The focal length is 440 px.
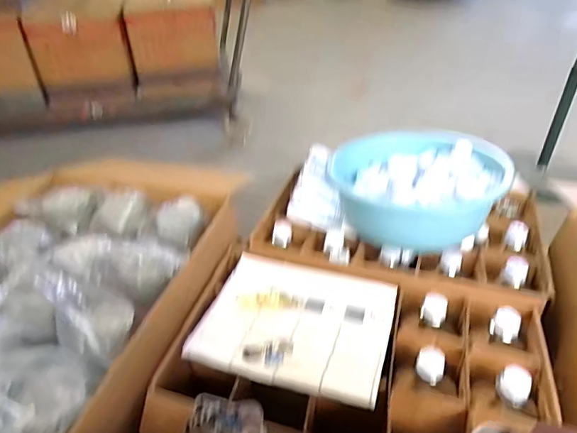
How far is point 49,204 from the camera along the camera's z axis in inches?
38.41

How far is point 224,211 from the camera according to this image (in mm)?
948

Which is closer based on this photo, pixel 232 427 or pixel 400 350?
pixel 232 427

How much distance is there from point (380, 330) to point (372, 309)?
4.8 cm

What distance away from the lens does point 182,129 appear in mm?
1989

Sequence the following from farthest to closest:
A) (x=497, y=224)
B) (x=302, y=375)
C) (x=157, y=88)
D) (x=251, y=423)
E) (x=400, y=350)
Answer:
1. (x=157, y=88)
2. (x=497, y=224)
3. (x=400, y=350)
4. (x=302, y=375)
5. (x=251, y=423)

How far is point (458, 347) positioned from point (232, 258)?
454mm

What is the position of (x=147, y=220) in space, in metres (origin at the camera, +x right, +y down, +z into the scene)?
(-0.298, 0.008, 0.939)

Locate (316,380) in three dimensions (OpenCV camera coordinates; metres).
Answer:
(0.041, 0.245, 0.665)

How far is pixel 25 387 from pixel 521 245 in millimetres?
918

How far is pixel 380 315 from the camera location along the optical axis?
30.29 inches

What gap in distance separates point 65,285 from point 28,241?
0.685 feet

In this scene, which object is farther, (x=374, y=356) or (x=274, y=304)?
(x=274, y=304)

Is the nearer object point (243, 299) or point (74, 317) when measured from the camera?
point (74, 317)

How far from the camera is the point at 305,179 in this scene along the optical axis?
3.497ft

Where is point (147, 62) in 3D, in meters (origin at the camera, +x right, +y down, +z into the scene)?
(-0.590, -0.642, 1.858)

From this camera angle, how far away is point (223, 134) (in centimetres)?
201.9

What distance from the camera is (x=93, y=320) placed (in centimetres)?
67.9

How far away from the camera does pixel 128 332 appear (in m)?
0.71

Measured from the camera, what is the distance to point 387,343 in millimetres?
723

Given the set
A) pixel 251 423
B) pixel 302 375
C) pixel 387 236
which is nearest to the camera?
pixel 251 423

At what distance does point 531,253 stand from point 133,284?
2.666ft

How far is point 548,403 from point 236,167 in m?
1.64
